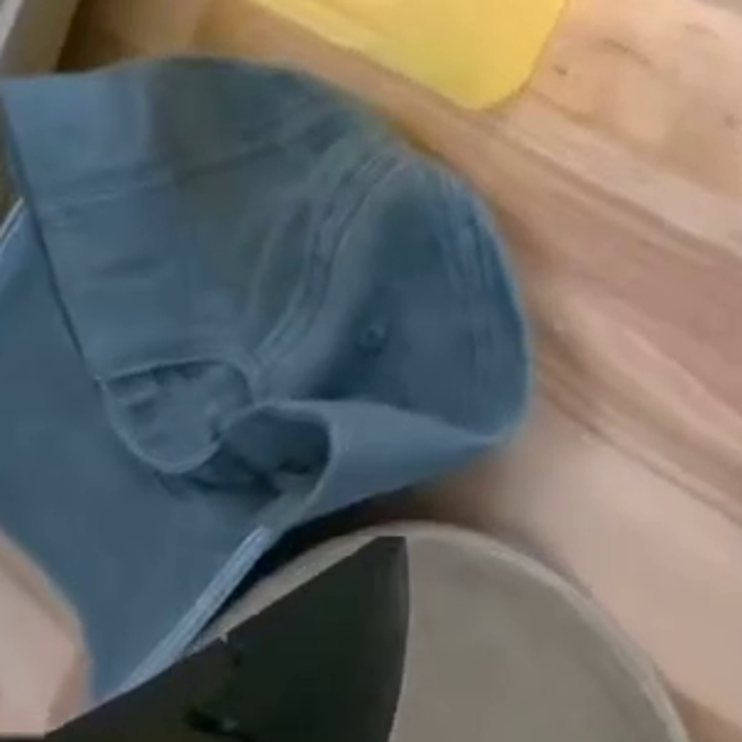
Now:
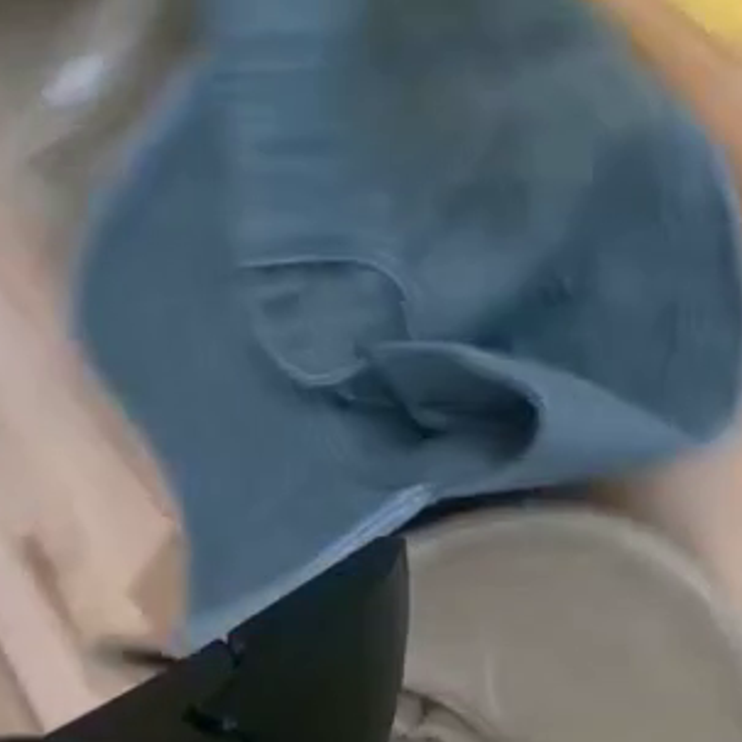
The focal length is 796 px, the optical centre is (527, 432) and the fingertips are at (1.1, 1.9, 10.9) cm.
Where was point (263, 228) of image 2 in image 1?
[110, 343]
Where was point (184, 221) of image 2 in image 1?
[36, 349]
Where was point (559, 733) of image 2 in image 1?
out of view
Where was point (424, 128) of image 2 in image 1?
[234, 230]
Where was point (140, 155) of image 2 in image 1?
out of view
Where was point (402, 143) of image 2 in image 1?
[219, 246]
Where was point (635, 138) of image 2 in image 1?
[407, 202]
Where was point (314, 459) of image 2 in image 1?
[184, 535]
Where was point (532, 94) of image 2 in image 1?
[316, 183]
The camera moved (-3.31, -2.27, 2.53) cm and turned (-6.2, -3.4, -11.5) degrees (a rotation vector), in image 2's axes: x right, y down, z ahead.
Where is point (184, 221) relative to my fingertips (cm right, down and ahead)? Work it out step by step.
In image 1: (36, 349)
Lens distortion: small
With the camera's turn undone = (36, 349) rotated by (6.2, 3.4, 11.5) degrees = (122, 174)
Shift in x = 122 − 184 = -62 px
Pixels from centre = 122 − 527 = -405 px
Depth = (focal length × move right − pixels from centre × move ahead) / shift = (796 × (-3.31) − (-405) × 2.53) / (-62) = (-2634.76 − (-1024.65)) / (-62) = -1610.11 / (-62) = 26.0 cm
Right of the camera = (x − centre x) × depth / focal length = (184 − 527) × 26.0 / 796 = -11.2 cm
Down from the camera = (y − centre y) × depth / focal length = (221 − 432) × 26.0 / 796 = -6.9 cm
Offset = (right, down, depth) − fingertips = (-11.2, -6.9, 26.0) − (1.1, 1.9, 10.9) = (-12.3, -8.8, 15.1) cm
Between the fingers? no
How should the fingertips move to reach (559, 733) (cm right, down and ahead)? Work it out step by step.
In image 1: out of view, so can't triangulate
Depth by eye ≈ 22.3 cm
Right of the camera = (x − centre x) × depth / focal length = (559 − 527) × 22.3 / 796 = 0.9 cm
Down from the camera = (y − centre y) × depth / focal length = (733 − 432) × 22.3 / 796 = 8.4 cm
Offset = (right, down, depth) − fingertips = (0.9, 8.4, 22.3) − (1.1, 1.9, 10.9) = (-0.2, 6.5, 11.4) cm
Between the fingers? no
